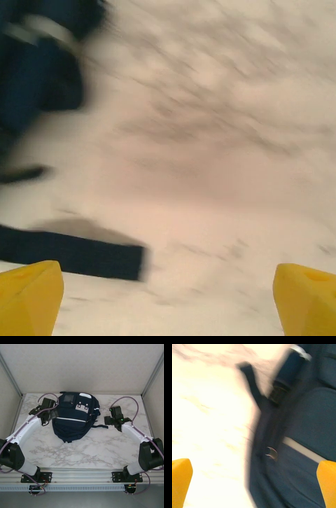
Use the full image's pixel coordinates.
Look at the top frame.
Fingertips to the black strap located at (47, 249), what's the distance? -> 13.9 cm
